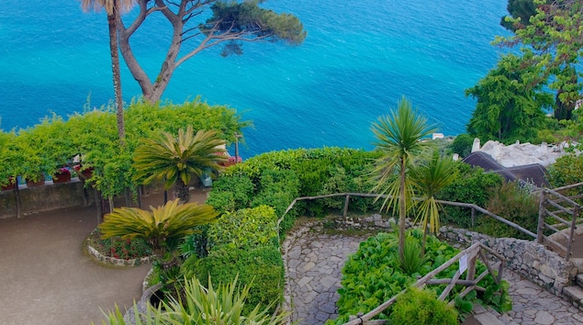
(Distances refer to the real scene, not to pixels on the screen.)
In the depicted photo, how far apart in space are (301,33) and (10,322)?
72.8ft

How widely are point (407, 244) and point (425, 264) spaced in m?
0.50

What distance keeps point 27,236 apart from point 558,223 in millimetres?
13026

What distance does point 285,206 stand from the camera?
49.5ft

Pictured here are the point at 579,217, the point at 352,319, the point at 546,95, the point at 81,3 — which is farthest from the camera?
the point at 546,95

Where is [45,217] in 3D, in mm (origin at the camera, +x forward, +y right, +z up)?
(17507, -6934, -1537)

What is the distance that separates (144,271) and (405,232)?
639 centimetres

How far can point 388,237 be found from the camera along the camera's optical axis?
13.1 m

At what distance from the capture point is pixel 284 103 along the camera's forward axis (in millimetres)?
49792

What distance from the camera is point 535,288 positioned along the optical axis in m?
12.2

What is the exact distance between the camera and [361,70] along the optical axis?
56.4 meters

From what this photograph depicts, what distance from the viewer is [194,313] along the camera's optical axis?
8.27m

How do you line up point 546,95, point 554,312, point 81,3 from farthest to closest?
1. point 546,95
2. point 81,3
3. point 554,312

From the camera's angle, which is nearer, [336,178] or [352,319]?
[352,319]

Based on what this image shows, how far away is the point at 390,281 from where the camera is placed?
37.8ft

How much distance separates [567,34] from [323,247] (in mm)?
6897

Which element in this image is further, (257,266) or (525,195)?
(525,195)

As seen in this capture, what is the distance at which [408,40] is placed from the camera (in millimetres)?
64264

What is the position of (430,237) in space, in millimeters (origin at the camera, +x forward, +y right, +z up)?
(13046, 2841, -1532)

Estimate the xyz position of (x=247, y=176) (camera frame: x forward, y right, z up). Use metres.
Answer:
(15.88, -1.12, -0.36)

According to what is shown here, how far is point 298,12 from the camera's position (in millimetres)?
73369

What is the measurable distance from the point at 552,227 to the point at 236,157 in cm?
1131

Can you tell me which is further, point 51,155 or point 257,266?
point 51,155
